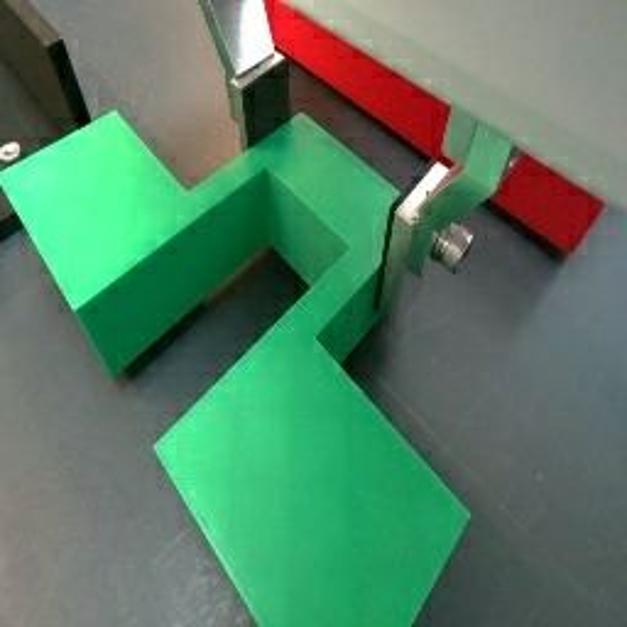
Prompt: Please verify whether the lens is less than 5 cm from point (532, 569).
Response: No.

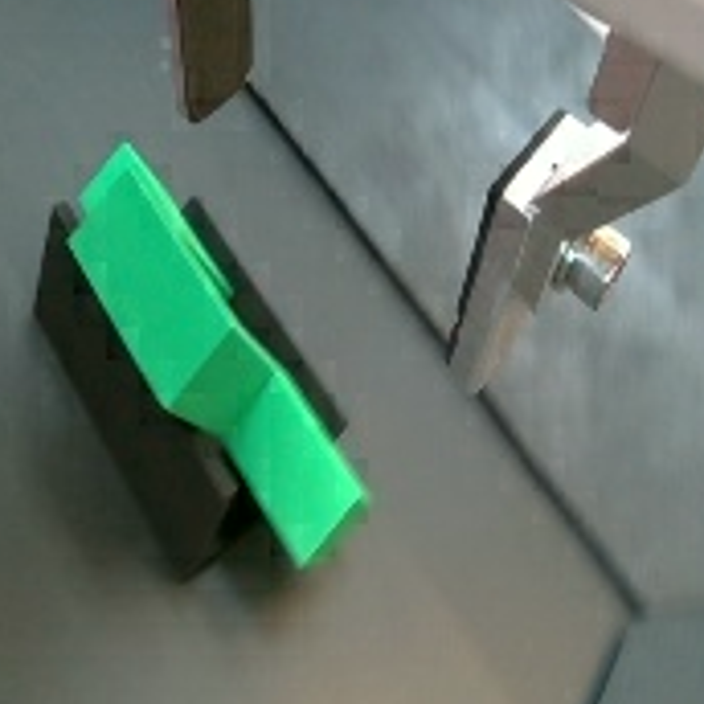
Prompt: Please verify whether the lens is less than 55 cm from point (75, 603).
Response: Yes.

